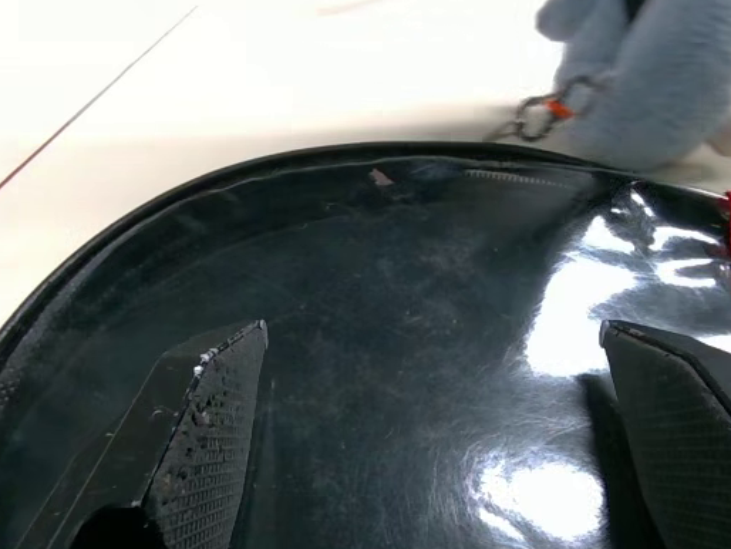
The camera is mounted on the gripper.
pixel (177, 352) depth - 7.8 cm.
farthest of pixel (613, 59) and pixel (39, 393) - Pixel (613, 59).
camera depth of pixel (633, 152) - 17.4 cm.
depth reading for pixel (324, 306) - 13.0 cm.
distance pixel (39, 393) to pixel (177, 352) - 5.2 cm.
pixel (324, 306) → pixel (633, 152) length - 11.3 cm.
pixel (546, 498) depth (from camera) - 8.9 cm.
